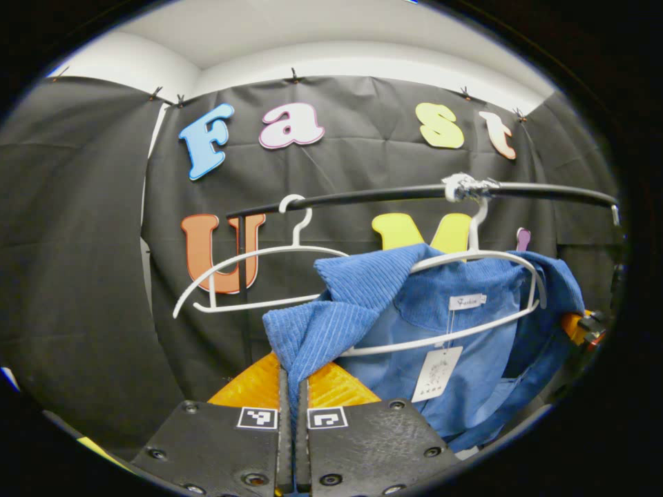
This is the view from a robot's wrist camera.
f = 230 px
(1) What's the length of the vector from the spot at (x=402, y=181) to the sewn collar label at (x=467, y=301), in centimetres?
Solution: approx. 51.9cm
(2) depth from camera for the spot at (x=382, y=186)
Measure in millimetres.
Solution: approx. 608mm
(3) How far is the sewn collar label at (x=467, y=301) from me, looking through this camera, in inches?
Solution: approx. 7.0in
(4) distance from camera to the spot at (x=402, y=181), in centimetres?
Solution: approx. 60.8cm
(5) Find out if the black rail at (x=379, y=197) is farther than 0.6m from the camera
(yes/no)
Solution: no
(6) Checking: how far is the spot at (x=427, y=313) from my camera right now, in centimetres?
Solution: approx. 17.0cm
